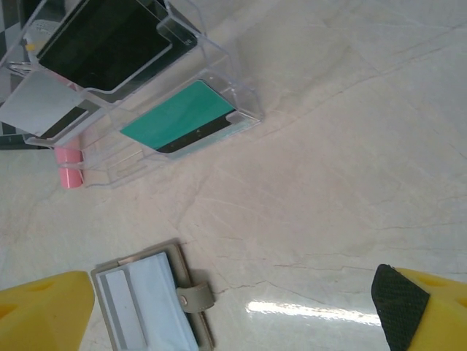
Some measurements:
If I nudge the black card @ x=109, y=44 horizontally to increase its separation from the gripper, does it move left or right? Format: JSON
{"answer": "left"}
Tapping the black card @ x=109, y=44 on its left edge sends it which way, toward the centre or away from the centre of the image? Format: JSON
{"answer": "toward the centre"}
